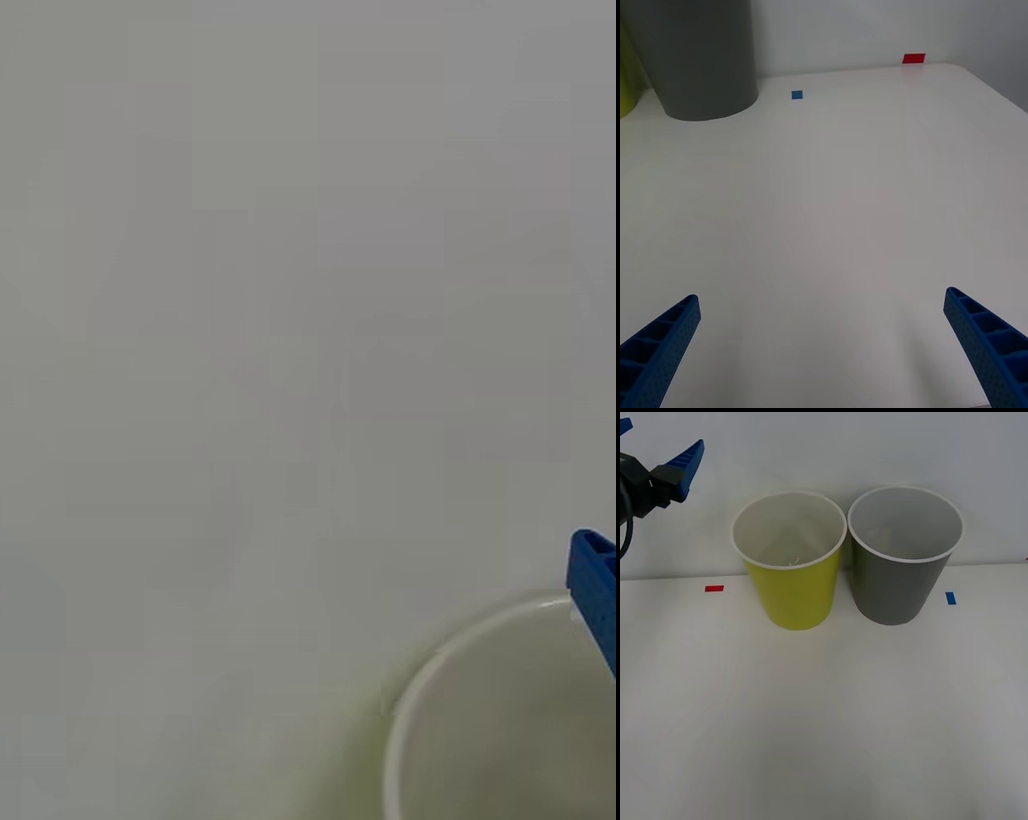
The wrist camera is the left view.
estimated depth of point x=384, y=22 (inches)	10
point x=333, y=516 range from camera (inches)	13
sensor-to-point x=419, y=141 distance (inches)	11
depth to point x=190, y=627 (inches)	12
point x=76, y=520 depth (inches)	11
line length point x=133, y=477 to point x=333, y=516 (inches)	3
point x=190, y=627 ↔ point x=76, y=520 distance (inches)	3
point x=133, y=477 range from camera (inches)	11
